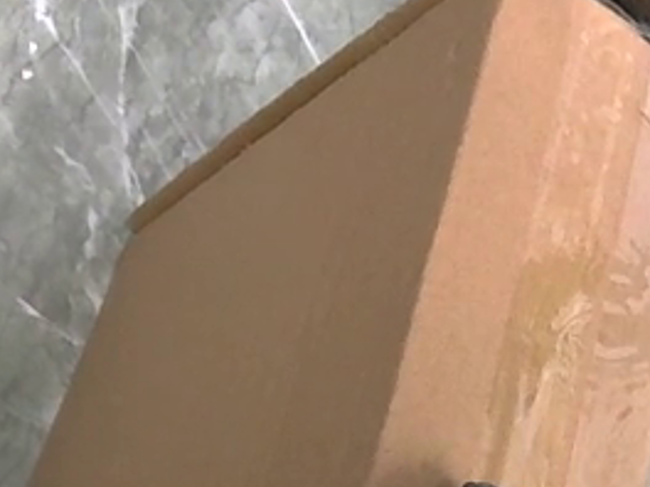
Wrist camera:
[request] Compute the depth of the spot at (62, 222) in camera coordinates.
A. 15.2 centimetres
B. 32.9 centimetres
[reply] B
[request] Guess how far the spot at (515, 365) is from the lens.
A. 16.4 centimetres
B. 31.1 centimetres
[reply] A
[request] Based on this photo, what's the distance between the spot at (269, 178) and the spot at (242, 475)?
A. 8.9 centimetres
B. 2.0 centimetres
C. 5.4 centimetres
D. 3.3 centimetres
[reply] A
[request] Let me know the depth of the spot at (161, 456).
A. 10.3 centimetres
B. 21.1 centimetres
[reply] B
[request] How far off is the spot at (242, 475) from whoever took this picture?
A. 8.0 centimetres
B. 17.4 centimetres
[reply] B
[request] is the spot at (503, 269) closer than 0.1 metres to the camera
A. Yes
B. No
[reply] B
